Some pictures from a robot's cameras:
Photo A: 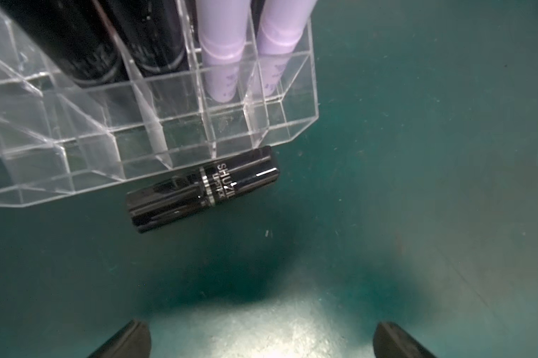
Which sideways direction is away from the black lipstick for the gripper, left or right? right
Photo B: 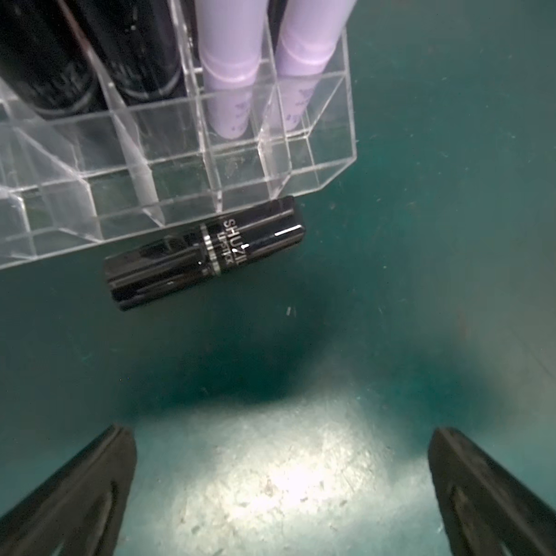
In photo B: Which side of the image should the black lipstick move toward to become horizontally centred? right
